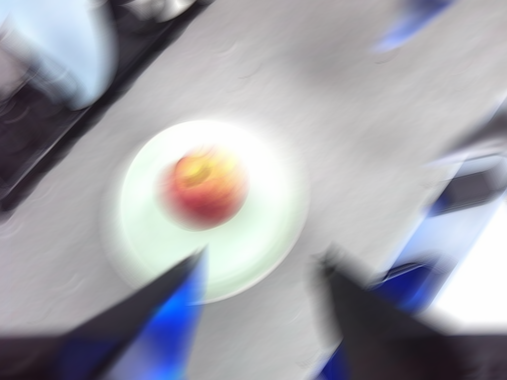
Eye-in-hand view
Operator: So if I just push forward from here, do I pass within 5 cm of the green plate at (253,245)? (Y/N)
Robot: N
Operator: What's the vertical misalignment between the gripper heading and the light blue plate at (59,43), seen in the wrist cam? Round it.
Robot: 8 cm up
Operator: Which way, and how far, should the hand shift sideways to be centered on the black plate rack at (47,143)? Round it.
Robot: 25 cm left
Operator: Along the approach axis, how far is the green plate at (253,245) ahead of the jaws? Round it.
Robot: approx. 22 cm
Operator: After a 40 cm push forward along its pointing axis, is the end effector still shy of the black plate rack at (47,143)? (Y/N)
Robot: N
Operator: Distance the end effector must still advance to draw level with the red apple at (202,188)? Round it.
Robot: approx. 18 cm
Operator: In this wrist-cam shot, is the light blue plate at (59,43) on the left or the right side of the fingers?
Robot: left
